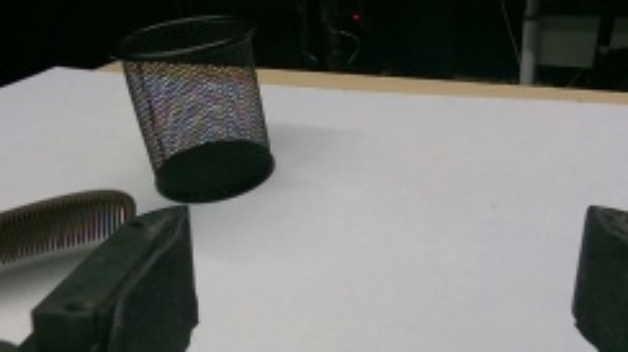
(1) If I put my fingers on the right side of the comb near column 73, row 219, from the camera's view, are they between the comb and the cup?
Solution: Yes.
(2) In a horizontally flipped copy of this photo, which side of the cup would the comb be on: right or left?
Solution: Right.
